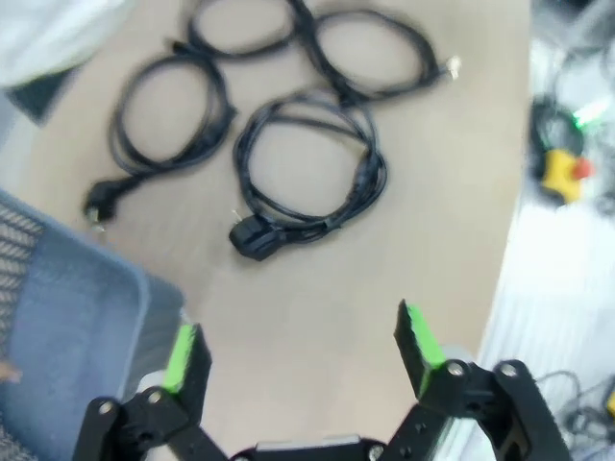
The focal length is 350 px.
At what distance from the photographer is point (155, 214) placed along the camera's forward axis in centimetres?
34.0

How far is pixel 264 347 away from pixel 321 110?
260 millimetres

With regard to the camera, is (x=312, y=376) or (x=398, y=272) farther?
(x=398, y=272)

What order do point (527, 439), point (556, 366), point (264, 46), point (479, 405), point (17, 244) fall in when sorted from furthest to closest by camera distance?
point (556, 366) → point (264, 46) → point (17, 244) → point (479, 405) → point (527, 439)

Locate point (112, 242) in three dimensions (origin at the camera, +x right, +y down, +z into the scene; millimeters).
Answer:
(-208, 7, 331)

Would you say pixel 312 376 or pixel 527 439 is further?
pixel 312 376

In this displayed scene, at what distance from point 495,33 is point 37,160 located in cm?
68.9

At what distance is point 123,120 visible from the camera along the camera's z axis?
1.162 feet

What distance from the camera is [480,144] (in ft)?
1.271

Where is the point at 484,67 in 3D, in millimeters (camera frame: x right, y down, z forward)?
(252, -241, 416)

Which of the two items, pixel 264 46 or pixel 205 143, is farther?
pixel 264 46

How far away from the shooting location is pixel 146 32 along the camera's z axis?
383mm

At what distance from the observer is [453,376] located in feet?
0.302

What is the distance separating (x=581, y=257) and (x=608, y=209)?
0.134 m

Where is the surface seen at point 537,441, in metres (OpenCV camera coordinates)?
(0.055, 0.050, 0.061)

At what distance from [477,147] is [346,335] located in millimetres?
273

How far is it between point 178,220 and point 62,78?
301 millimetres

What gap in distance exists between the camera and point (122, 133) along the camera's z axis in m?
0.338

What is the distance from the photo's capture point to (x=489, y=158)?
0.385m

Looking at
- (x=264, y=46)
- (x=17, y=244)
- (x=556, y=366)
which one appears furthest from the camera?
(x=556, y=366)

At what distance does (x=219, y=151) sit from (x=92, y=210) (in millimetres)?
149

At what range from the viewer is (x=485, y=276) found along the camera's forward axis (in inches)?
13.98

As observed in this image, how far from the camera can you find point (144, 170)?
1.102ft
